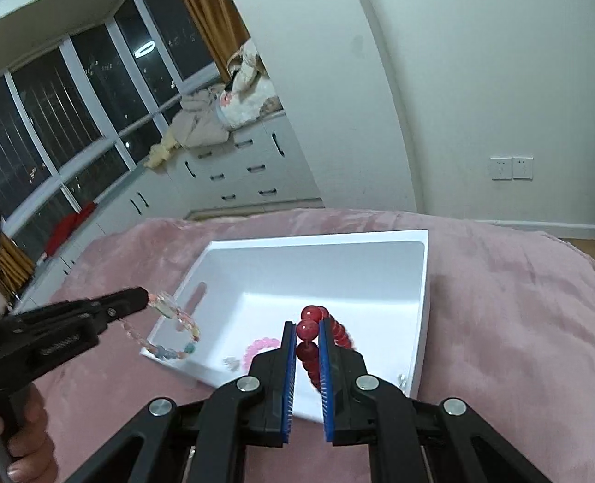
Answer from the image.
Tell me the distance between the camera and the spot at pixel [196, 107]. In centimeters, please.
160.3 centimetres
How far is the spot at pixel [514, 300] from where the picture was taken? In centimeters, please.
23.4 centimetres
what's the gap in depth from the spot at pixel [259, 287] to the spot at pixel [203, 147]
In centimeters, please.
126.7 centimetres
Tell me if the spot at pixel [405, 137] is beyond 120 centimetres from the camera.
no
